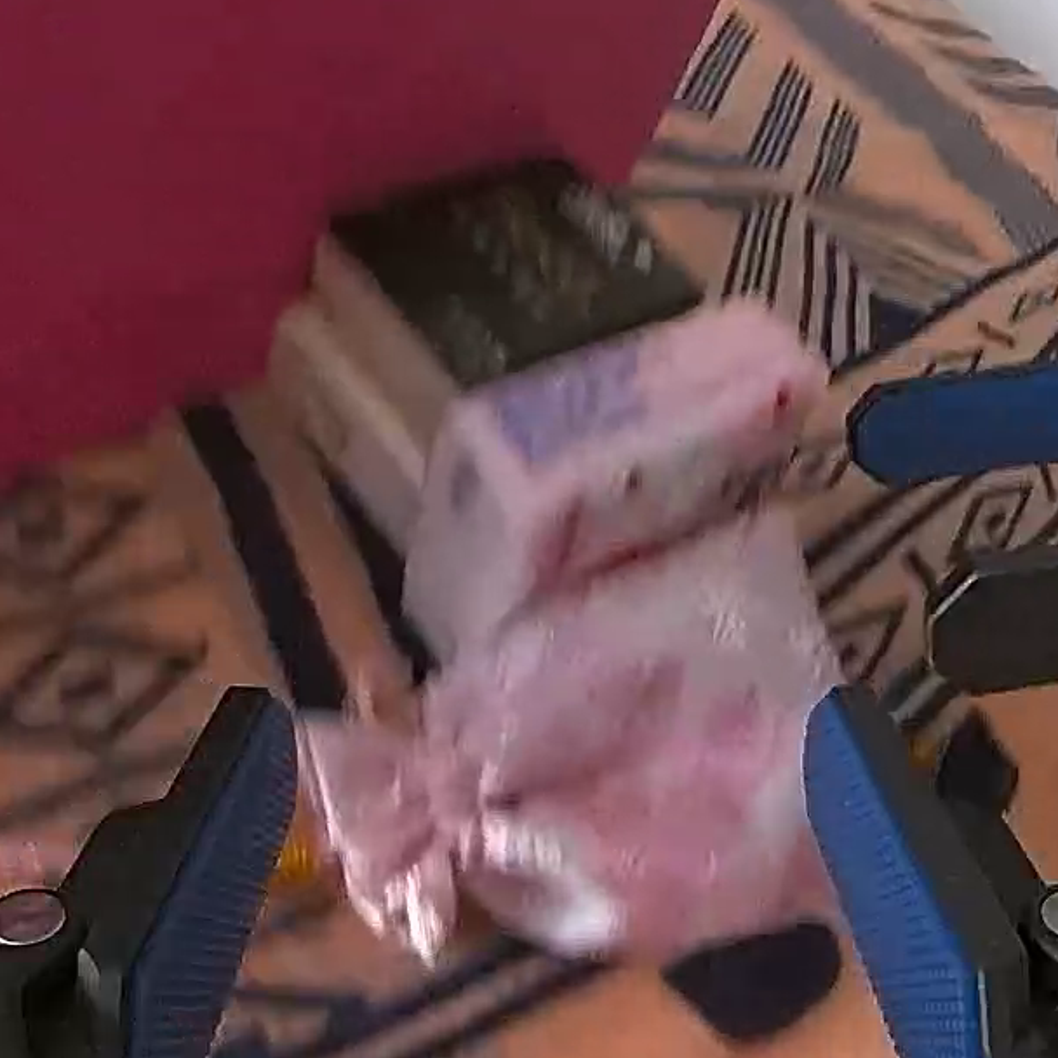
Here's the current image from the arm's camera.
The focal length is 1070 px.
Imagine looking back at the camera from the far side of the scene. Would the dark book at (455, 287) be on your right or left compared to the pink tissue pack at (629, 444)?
right

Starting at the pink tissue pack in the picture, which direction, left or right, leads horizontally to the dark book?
left

